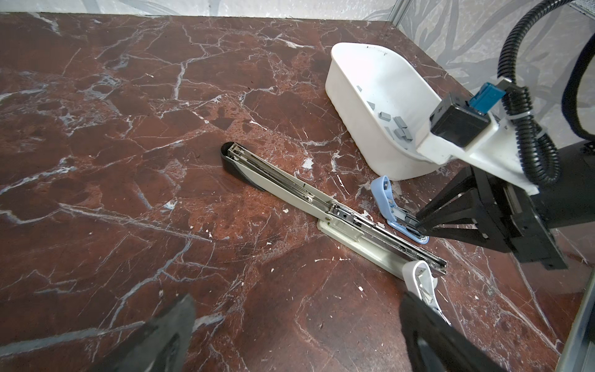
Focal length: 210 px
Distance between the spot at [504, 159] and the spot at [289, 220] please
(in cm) 20.0 centimeters
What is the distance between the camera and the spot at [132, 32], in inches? 13.4 inches
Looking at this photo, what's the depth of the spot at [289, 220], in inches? 9.7 inches
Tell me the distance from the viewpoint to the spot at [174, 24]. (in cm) 37.9 centimeters
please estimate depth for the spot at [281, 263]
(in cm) 21.9 centimeters
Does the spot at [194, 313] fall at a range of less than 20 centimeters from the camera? yes
